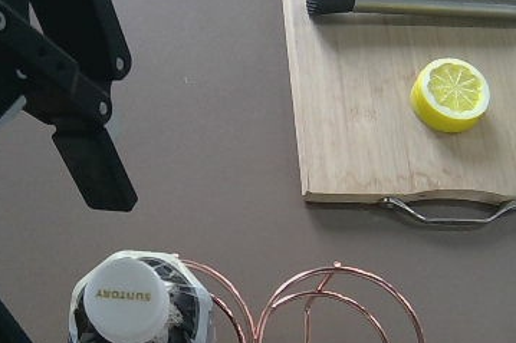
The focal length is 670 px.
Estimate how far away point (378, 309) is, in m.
0.495
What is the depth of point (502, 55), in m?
0.592
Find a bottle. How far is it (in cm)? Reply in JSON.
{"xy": [141, 313], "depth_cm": 27.9}
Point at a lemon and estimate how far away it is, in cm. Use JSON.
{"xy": [450, 92], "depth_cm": 54.0}
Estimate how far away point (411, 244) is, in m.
0.519
